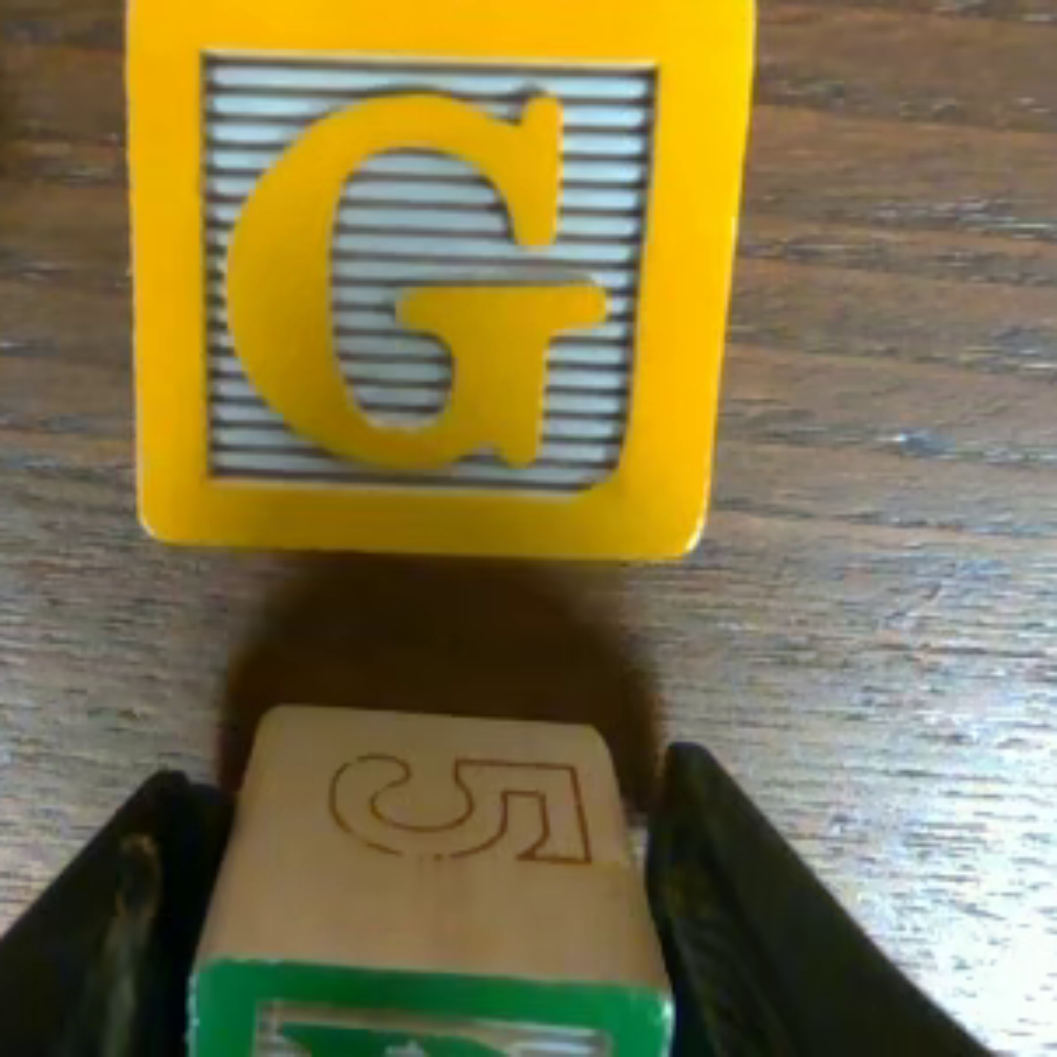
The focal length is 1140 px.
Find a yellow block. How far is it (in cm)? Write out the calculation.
Pixel: (439, 134)
Edges: (133, 247), (728, 266)
Size in the image = sqrt((728 - 133)^2 + (266 - 247)^2) = 595 px
Actual size ≈ 3.3 cm
Depth = focal length * actual size / size in the image = 1140 * 3.3 / 595 = 6.3 cm
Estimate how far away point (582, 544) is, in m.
0.07
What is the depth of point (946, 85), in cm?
8.6
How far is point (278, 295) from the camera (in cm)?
6.3
